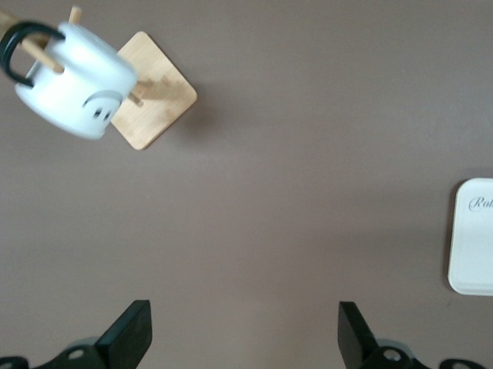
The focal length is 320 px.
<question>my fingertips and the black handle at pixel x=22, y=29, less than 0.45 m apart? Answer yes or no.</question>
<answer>yes</answer>
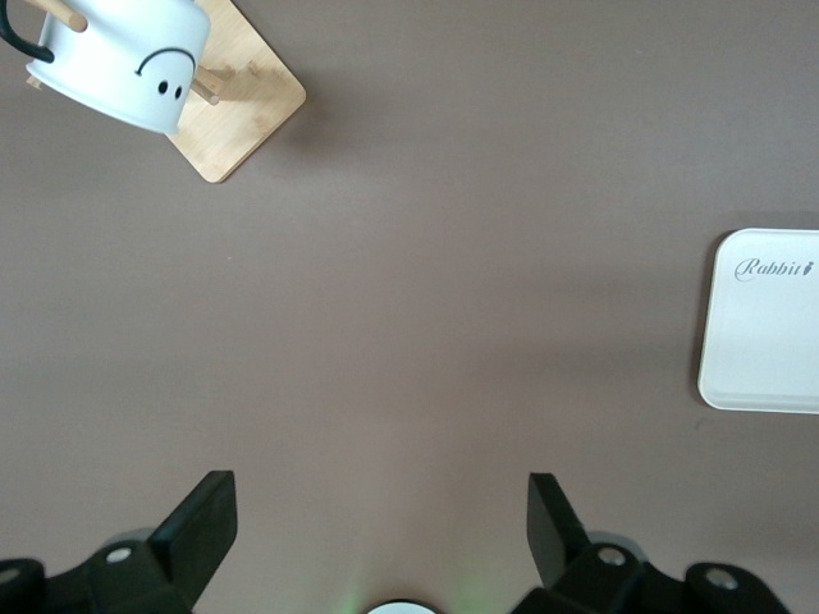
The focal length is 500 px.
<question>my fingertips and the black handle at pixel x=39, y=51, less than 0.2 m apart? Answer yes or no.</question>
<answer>no</answer>
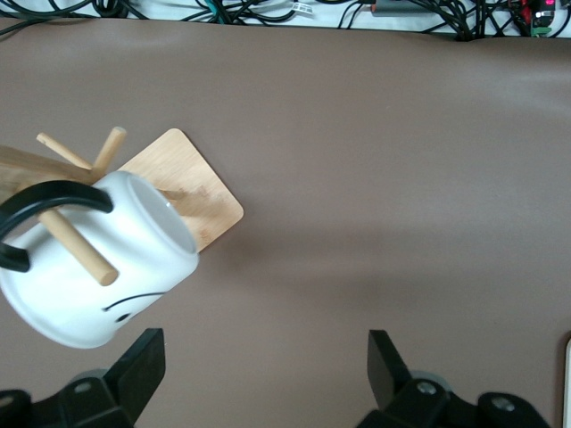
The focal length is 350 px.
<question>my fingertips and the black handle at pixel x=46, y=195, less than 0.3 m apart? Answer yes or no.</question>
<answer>yes</answer>
